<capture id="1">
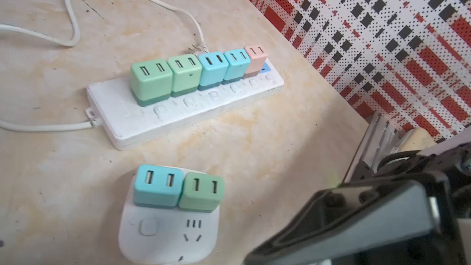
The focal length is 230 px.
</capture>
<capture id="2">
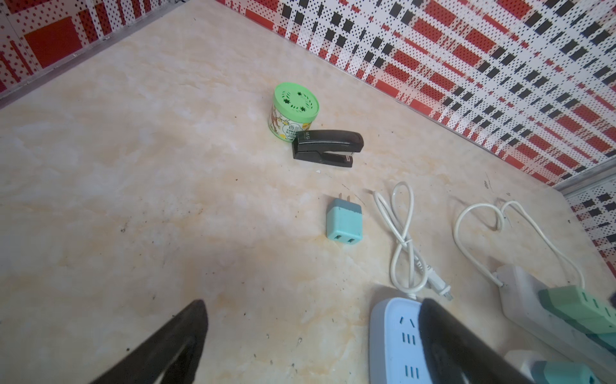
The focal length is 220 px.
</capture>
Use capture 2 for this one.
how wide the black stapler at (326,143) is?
4.9 centimeters
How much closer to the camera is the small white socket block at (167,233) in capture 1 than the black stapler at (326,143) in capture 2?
7.2 centimeters
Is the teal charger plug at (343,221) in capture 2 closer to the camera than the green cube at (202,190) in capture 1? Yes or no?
No
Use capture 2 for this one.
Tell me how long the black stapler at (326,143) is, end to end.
10.2 centimeters
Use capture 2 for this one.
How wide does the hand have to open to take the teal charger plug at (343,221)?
4.6 centimeters
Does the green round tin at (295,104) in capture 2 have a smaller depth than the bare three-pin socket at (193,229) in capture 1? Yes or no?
No
